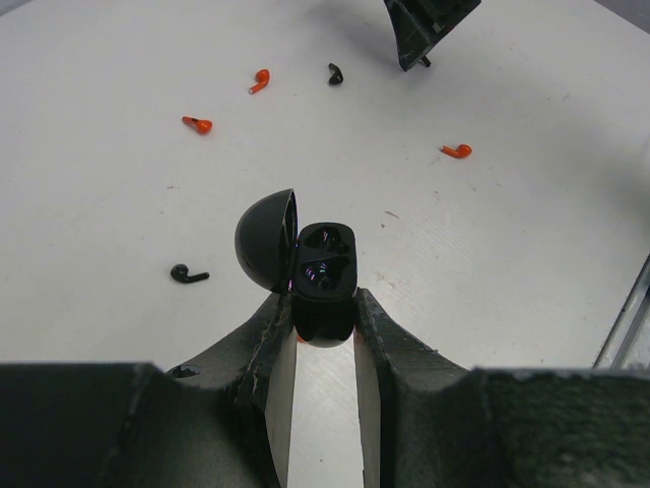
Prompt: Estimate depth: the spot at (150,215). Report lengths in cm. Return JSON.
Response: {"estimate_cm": 36.9}

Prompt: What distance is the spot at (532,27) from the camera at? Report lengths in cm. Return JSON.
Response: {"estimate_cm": 53.0}

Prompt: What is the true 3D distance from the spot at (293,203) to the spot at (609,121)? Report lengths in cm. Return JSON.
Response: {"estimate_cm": 51.8}

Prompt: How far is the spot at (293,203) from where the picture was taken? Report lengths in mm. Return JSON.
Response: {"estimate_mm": 136}

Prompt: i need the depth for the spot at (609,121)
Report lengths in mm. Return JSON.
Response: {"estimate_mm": 482}

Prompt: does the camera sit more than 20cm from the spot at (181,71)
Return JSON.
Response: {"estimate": true}

